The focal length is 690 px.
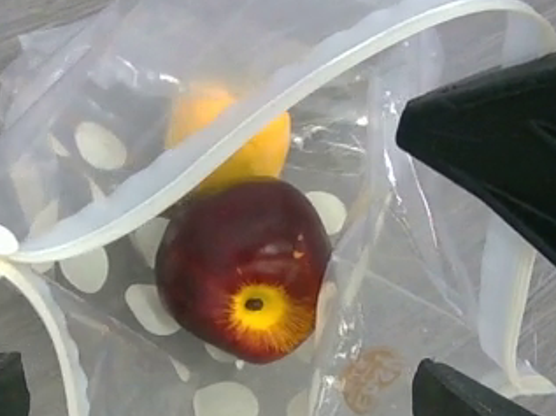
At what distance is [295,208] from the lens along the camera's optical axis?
0.873ft

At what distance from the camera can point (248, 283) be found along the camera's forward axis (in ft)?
0.843

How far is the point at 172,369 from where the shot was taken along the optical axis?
0.330 m

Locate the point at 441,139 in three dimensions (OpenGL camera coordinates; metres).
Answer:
(0.040, 0.016, -0.175)

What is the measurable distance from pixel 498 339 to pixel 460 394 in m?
0.085

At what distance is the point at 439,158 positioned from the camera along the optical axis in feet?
0.582

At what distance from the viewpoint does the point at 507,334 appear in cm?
19.7

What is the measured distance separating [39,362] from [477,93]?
0.804 ft

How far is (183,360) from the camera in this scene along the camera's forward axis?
0.332 m

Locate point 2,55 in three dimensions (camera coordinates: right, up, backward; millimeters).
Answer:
(-146, 80, -364)

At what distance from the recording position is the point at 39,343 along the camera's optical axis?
322mm

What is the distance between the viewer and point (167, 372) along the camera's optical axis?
32.8 cm

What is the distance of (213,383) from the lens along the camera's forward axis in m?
0.335

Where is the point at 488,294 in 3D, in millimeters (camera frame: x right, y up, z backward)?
(59, -25, -197)
